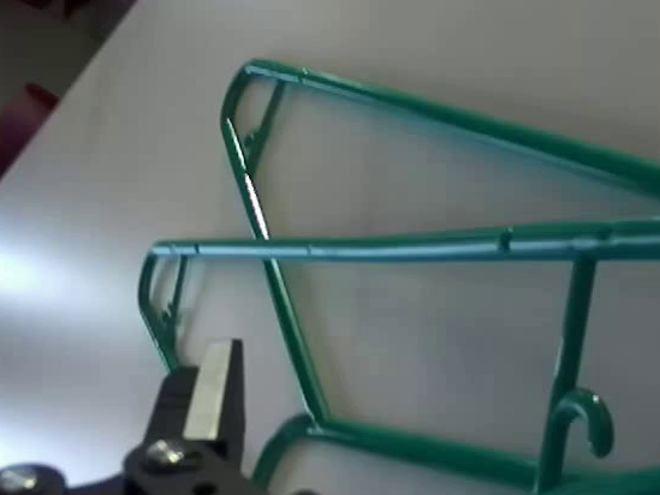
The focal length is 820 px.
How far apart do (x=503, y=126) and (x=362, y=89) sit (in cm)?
9.5

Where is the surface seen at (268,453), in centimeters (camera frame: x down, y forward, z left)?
(8.1, 31.8, 2.4)

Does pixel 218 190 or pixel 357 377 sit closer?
pixel 357 377

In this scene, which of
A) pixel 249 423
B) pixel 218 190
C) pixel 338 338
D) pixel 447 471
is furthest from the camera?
pixel 218 190

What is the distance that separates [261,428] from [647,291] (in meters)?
0.185

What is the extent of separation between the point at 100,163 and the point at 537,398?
527mm

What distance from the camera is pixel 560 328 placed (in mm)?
226

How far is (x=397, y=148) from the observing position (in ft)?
1.038

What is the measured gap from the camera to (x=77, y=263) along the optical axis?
0.652 metres

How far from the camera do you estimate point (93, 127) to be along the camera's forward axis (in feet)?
2.389

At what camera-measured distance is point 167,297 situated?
1.553ft

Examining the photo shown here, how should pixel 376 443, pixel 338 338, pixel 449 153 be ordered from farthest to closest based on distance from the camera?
pixel 338 338, pixel 449 153, pixel 376 443

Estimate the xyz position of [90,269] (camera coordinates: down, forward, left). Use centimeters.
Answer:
(1.7, 61.5, 18.1)

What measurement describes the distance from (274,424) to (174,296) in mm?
146

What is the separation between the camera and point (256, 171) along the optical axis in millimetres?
416

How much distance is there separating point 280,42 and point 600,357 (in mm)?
282

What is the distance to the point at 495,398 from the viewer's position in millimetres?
240

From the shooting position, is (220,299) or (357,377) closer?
(357,377)

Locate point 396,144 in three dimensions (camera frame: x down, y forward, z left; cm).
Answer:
(-3.9, 31.9, -2.5)

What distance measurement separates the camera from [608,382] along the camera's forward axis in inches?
8.21

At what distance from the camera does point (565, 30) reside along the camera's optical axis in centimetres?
26.0

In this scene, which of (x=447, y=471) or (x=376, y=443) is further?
(x=376, y=443)

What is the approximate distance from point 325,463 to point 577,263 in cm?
12.5
